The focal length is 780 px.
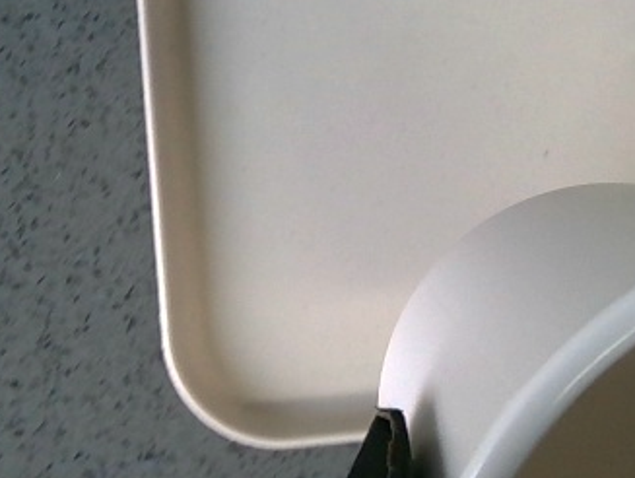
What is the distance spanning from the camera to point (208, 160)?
23.4 cm

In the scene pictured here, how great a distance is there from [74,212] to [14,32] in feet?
0.181

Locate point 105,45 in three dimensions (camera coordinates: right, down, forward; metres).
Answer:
(-0.062, -0.057, 0.233)

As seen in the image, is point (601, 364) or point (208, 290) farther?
point (208, 290)

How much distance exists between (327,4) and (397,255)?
0.259 feet

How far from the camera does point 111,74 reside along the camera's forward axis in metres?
0.233

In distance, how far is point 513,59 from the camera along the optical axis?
0.241 meters

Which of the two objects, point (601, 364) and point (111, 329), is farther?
point (111, 329)

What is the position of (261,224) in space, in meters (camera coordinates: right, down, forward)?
(-0.017, -0.004, 0.234)

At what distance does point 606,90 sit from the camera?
243 mm

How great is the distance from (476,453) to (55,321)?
0.184m

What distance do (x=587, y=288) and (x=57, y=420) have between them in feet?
0.626

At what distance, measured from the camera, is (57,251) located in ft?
0.753

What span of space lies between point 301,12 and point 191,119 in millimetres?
47

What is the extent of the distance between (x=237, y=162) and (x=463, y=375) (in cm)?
15.7

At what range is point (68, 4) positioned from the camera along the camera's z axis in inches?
9.15

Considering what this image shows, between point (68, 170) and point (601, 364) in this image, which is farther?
point (68, 170)

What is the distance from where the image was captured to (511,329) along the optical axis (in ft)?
0.278

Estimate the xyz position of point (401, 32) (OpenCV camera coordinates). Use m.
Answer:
(0.026, -0.063, 0.239)

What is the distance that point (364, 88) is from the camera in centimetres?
23.8

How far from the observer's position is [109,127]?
0.232 meters
